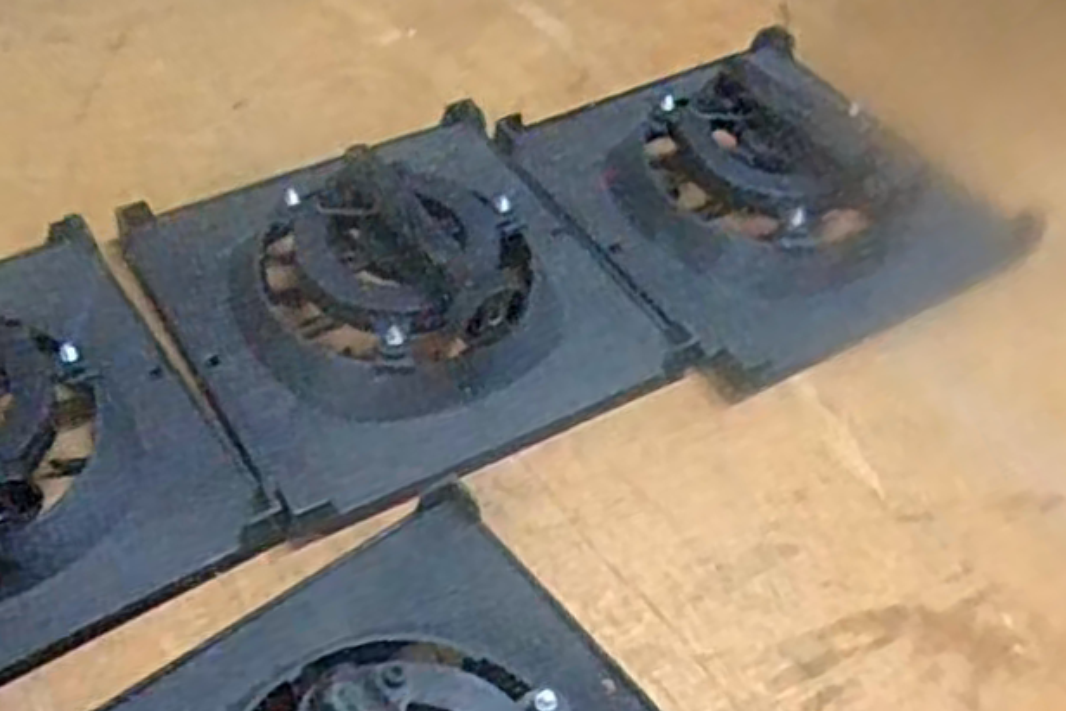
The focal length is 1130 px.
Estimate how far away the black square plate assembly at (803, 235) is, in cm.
83.0
